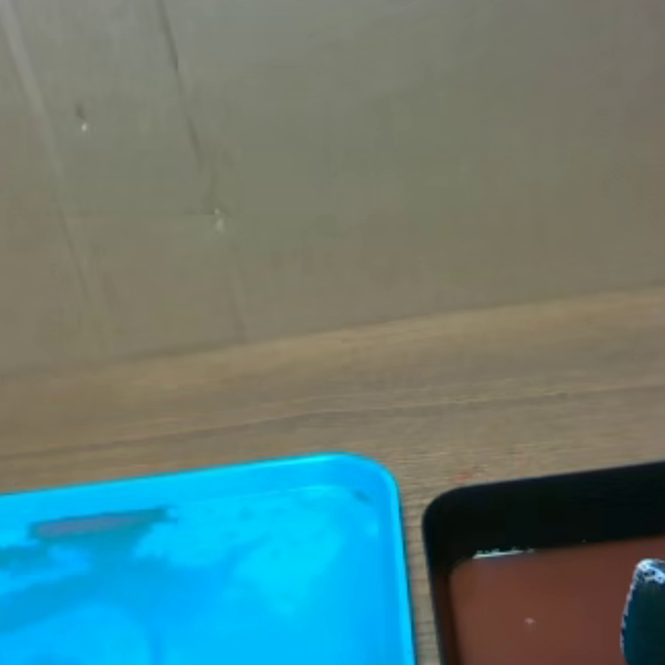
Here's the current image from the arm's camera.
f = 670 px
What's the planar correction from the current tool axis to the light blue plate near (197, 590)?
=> 5.9 centimetres to the left, 19.6 centimetres down.
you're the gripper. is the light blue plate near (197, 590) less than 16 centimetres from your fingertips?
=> No.
